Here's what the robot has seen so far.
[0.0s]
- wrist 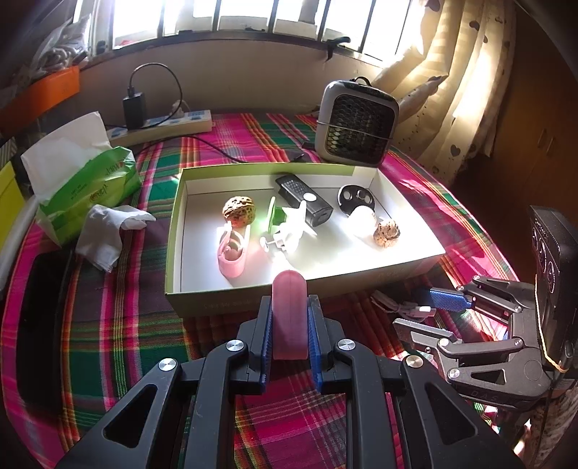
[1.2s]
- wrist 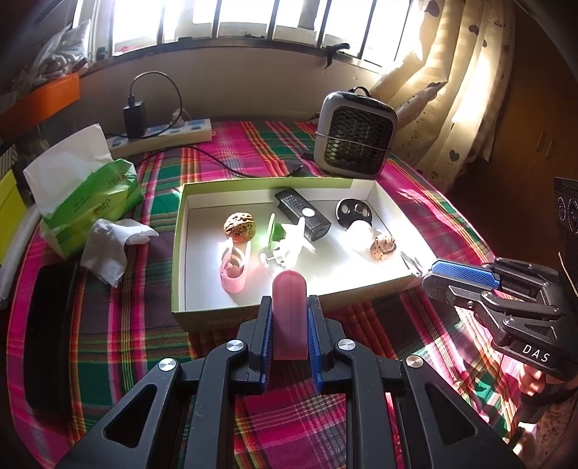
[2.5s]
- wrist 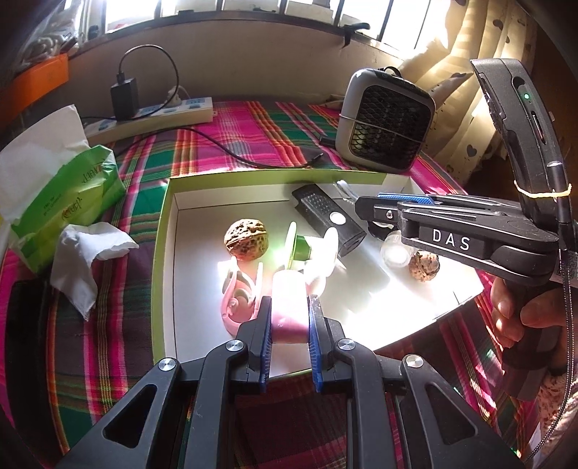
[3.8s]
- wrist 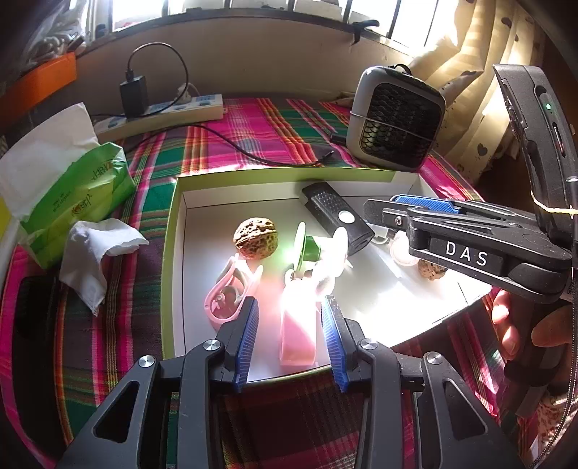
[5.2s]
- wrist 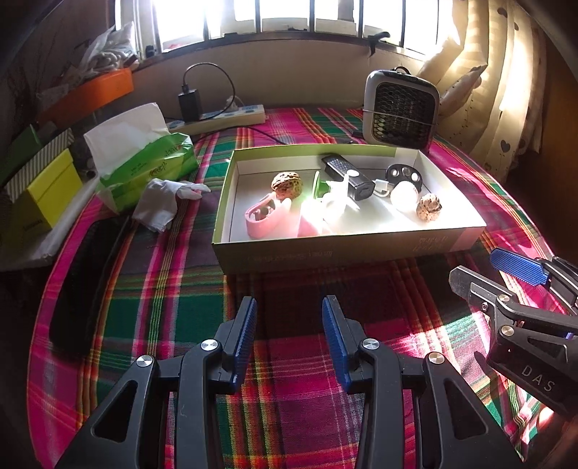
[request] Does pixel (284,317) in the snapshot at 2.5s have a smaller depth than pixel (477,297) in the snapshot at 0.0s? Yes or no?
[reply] yes
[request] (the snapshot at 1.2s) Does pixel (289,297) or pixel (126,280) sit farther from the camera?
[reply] pixel (126,280)
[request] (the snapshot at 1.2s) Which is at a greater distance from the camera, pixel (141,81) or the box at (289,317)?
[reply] pixel (141,81)
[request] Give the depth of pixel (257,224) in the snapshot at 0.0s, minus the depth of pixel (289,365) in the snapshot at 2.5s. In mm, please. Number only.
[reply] 94
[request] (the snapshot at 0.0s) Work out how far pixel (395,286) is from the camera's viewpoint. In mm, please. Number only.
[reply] 191
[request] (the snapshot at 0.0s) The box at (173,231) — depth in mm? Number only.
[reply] 153
